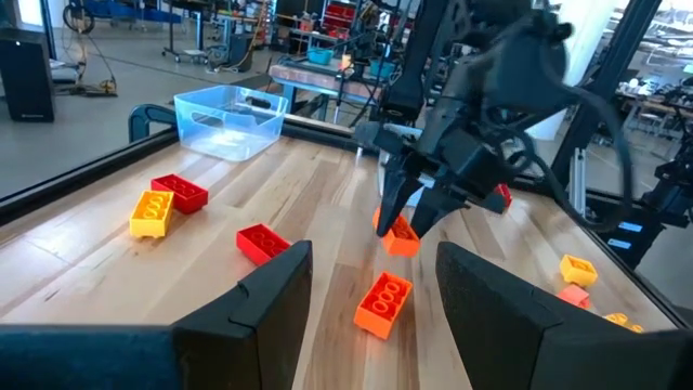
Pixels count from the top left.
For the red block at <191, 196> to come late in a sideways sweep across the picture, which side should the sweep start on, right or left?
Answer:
right
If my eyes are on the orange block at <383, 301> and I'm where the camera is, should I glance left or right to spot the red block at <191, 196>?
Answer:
left
